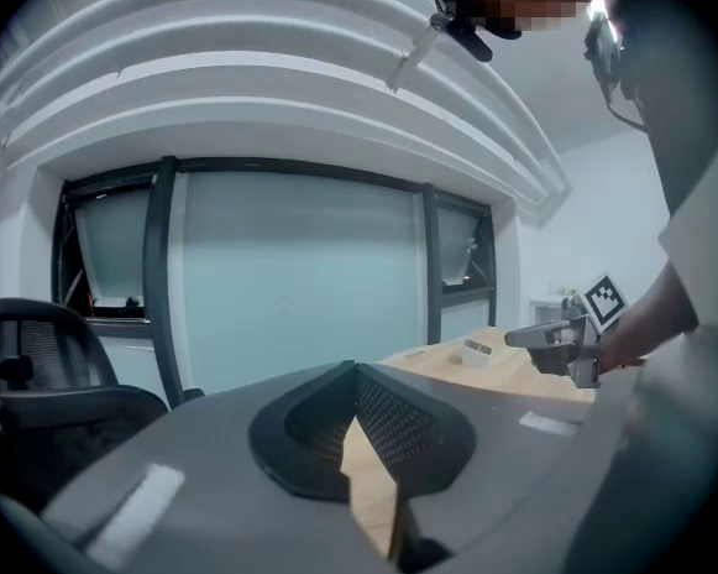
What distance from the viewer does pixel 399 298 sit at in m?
1.35

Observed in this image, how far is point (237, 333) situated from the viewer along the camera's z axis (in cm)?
91.1

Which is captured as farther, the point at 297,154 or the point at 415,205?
the point at 415,205

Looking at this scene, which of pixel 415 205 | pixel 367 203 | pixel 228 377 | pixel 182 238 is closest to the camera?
pixel 182 238

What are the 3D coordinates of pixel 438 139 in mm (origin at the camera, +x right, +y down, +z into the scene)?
(546, -987, 984)

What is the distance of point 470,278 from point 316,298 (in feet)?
5.97

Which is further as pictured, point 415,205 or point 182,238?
point 415,205

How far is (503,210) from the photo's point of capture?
156.7cm

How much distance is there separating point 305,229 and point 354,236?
1.026ft

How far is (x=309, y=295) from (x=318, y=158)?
815mm

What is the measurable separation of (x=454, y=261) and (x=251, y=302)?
75.00 inches

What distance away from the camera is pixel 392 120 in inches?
32.63

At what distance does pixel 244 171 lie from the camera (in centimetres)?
85.1

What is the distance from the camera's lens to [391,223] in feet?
4.22

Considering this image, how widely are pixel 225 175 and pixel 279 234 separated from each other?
494mm

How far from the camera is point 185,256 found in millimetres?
768

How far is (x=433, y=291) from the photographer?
1.36 metres

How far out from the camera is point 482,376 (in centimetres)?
60.6

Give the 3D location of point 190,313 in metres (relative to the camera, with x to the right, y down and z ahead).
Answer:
(-0.905, 0.162, 0.795)

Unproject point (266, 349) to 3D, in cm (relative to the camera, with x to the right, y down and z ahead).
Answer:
(-52.8, 36.6, 98.1)

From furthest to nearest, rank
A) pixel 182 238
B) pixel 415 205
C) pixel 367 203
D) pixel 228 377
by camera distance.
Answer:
1. pixel 415 205
2. pixel 367 203
3. pixel 228 377
4. pixel 182 238

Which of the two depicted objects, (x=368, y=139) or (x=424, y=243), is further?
(x=424, y=243)

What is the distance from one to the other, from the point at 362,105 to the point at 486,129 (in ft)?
2.77
